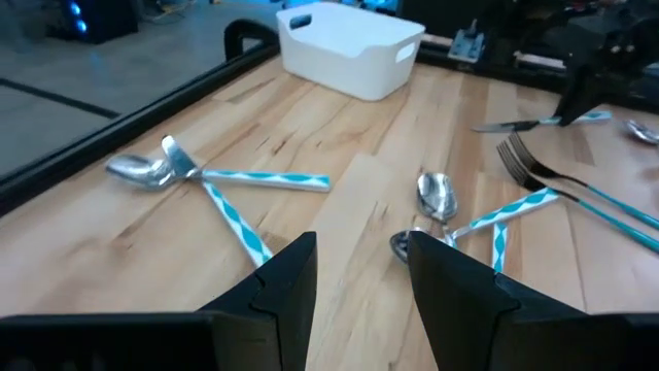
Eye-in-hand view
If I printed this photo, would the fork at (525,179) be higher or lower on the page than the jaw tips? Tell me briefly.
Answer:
In the photo, the fork at (525,179) appears higher than the jaw tips.
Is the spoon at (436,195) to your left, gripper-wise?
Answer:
No
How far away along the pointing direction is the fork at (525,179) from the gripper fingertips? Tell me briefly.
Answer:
244 mm more.
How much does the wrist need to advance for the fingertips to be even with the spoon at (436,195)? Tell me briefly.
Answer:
Looks like 189 mm.
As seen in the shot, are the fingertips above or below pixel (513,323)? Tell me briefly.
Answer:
In the shot, the fingertips are above pixel (513,323).
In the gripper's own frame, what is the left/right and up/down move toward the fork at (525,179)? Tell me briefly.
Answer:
The gripper should go 197 mm right and 57 mm down.
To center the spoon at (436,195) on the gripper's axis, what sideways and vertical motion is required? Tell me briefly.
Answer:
The gripper should go 84 mm right and 54 mm down.
